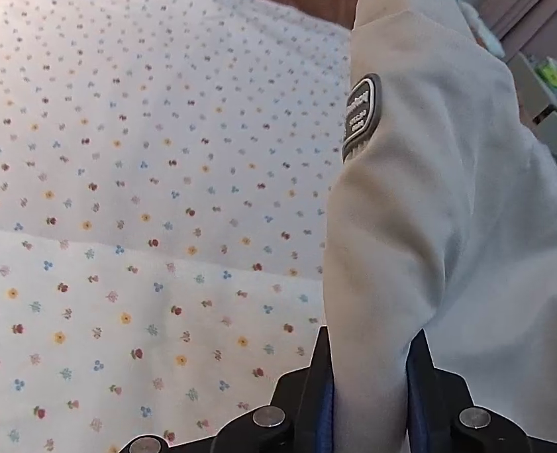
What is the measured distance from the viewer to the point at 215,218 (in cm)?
33.9

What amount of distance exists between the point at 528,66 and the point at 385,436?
1.677 m

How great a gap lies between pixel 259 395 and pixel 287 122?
0.298 meters

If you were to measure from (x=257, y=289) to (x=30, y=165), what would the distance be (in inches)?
8.51

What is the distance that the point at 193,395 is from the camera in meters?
0.250

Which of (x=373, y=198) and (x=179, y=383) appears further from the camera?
(x=179, y=383)

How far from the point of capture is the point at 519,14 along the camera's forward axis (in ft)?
4.105

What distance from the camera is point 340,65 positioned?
571 millimetres

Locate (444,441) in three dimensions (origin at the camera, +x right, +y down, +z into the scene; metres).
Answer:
(0.031, 0.044, 0.068)

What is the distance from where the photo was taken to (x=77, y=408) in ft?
0.694

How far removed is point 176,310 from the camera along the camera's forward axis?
280 millimetres

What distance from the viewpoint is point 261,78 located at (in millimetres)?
477

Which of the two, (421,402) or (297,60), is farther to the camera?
(297,60)

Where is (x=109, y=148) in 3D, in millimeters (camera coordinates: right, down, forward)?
(-149, -67, 329)

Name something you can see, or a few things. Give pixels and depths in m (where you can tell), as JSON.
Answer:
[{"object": "pale grey garment", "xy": [432, 184]}, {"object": "flowered quilt", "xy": [67, 171], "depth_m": 0.302}]

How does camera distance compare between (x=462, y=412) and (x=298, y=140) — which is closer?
(x=462, y=412)

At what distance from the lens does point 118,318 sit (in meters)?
0.258

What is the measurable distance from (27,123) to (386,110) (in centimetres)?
31.4
